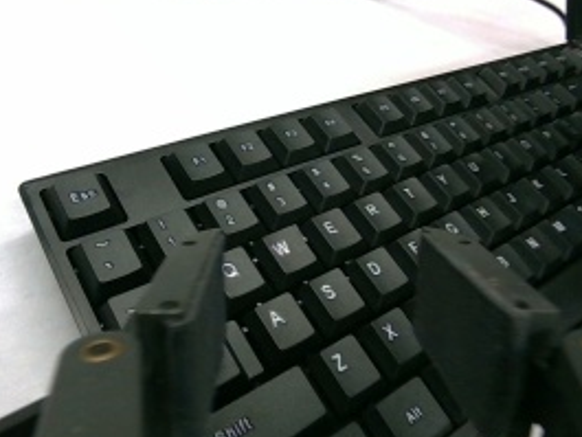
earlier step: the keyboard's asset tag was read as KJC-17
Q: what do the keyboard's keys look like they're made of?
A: they look like they're made of plastic.
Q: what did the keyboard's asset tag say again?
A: the asset tag said KJC-17.
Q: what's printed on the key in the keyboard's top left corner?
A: esc in pale lettering
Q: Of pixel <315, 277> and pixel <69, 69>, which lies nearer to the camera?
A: Pixel <315, 277> is closer.
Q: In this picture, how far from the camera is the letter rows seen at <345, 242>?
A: Its depth is about 6.0 inches.
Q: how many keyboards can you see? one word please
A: one
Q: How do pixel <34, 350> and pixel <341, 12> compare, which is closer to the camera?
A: That would be pixel <34, 350>.
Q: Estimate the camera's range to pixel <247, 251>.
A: 5.7 inches from the camera.
